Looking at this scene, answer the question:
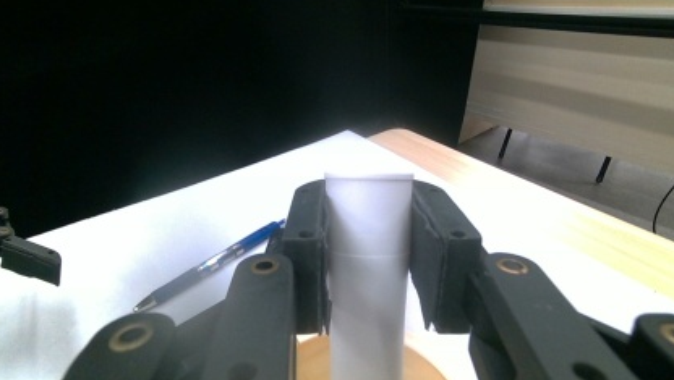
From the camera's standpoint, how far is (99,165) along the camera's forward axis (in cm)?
71.7

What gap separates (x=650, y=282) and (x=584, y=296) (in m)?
0.084

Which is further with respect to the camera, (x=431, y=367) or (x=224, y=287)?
(x=224, y=287)

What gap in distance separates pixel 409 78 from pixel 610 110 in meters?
0.718

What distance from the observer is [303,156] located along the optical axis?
0.490m

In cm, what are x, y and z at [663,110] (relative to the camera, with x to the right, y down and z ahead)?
(100.3, -24.4, 108.2)

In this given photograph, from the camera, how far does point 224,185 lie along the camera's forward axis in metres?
0.440

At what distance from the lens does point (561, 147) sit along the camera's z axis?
1.805 meters

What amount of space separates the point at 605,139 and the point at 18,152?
64.94 inches

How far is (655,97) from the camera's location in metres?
1.087

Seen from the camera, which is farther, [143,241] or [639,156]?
[639,156]

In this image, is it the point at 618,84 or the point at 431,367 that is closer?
the point at 431,367

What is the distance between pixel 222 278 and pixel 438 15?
109.5 centimetres

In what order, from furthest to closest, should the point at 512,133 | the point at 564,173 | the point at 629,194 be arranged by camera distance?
1. the point at 512,133
2. the point at 564,173
3. the point at 629,194

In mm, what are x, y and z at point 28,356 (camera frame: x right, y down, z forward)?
(-223, 121, 252)

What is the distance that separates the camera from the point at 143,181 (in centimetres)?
77.2

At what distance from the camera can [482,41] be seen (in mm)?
1467

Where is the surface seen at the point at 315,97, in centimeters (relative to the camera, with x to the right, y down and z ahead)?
(-5.7, -24.2, 92.2)

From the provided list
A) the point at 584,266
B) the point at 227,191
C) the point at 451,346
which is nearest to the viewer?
the point at 451,346

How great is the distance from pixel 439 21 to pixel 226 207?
1.007m

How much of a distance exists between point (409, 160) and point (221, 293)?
309 millimetres

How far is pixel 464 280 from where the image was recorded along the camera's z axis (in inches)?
2.76

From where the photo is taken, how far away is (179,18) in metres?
0.698
